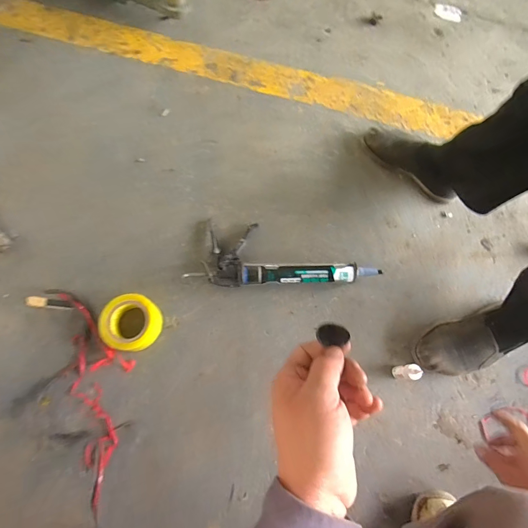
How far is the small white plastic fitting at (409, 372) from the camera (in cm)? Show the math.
Edge pixels: (391, 372), (423, 372)
Actual size across the line of sight ≈ 6.6 cm
Size in the image = 423 - 391 = 32 px
Focal length ≈ 330 px
Depth = focal length × actual size / size in the image = 330 × 6.6 / 32 = 68.1 cm
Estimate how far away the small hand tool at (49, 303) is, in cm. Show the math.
Edge pixels: (25, 301), (71, 304)
Actual size across the line of sight ≈ 10.4 cm
Size in the image = √((71 - 25)² + (304 - 301)²) = 46 px
Depth = focal length × actual size / size in the image = 330 × 10.4 / 46 = 74.6 cm
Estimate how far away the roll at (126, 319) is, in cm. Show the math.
Edge pixels: (97, 322), (164, 322)
Actual size across the line of sight ≈ 14.1 cm
Size in the image = 164 - 97 = 67 px
Depth = focal length × actual size / size in the image = 330 × 14.1 / 67 = 69.4 cm
